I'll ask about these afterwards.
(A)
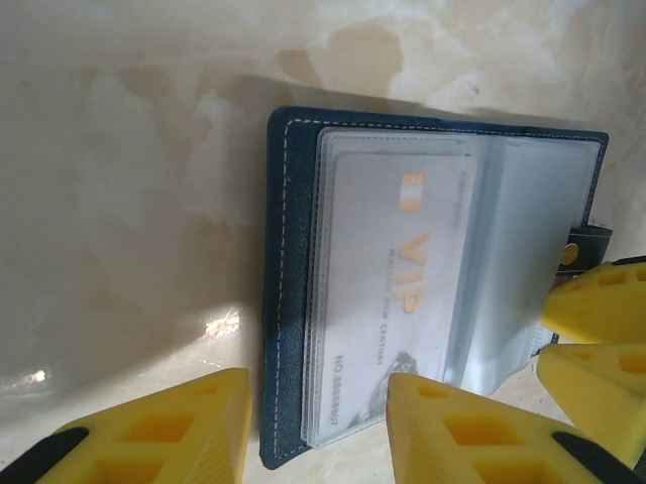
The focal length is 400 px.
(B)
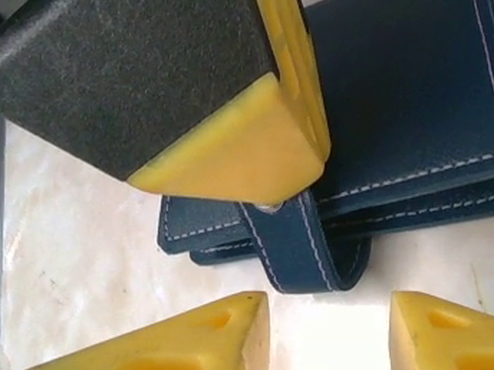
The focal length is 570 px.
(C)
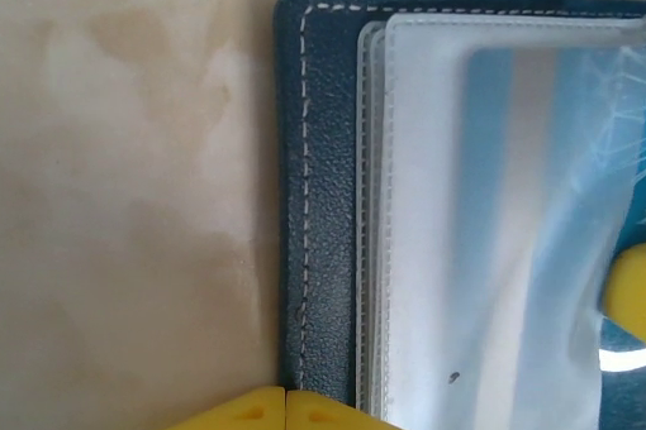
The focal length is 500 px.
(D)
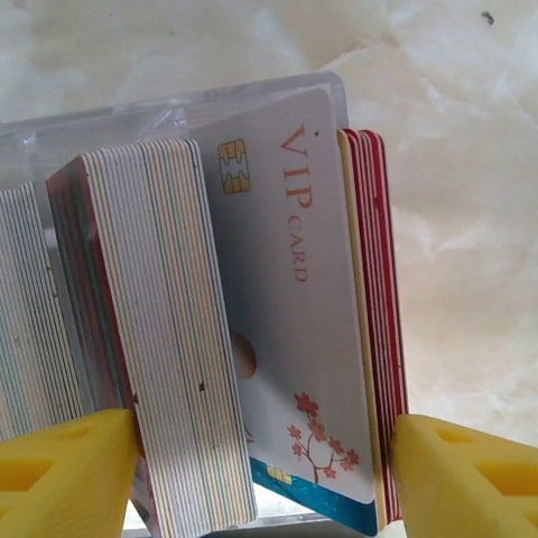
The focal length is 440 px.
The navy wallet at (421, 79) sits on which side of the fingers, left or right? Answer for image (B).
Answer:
Going by the photo, right.
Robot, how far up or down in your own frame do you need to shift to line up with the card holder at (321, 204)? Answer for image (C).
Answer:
A correction of 40 millimetres up.
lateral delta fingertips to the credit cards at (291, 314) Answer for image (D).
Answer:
That's 6 millimetres right.
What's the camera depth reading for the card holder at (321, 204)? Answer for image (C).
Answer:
Depth: 82 millimetres.
